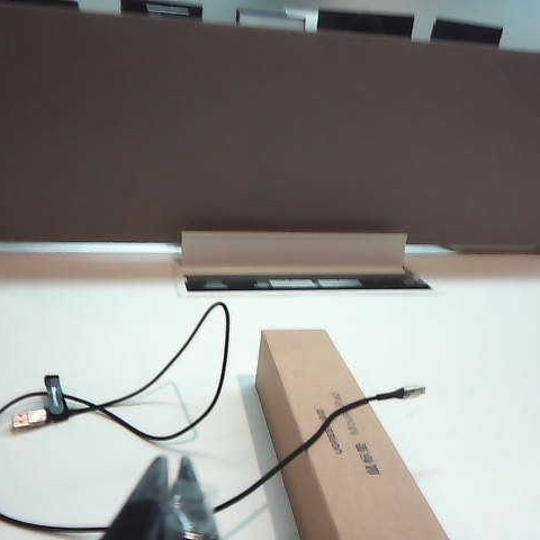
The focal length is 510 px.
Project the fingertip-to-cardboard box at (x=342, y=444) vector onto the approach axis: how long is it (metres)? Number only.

0.192

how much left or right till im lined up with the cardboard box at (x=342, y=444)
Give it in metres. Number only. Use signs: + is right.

+0.092

